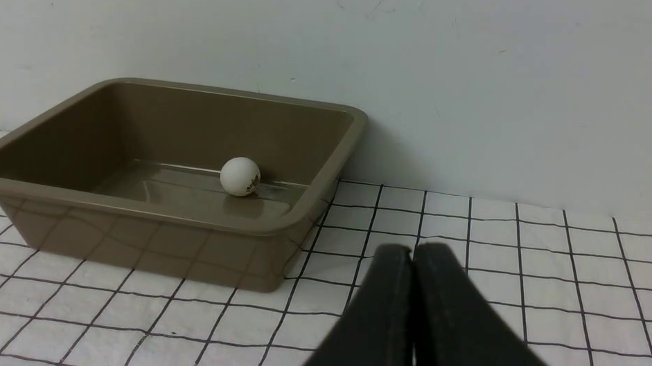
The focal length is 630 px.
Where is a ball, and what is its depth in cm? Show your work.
Pixel: (238, 176)
Edge pixels: (219, 176), (260, 176)
Apparent size = 260 − 219 = 41 px
Physical size ≈ 4.1 cm
Distance from the camera = focal length × physical size ÷ apparent size = 630 × 4.1 ÷ 41 = 63.0 cm
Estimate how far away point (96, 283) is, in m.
0.539
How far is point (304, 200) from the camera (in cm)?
49.9
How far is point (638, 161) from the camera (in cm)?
62.2
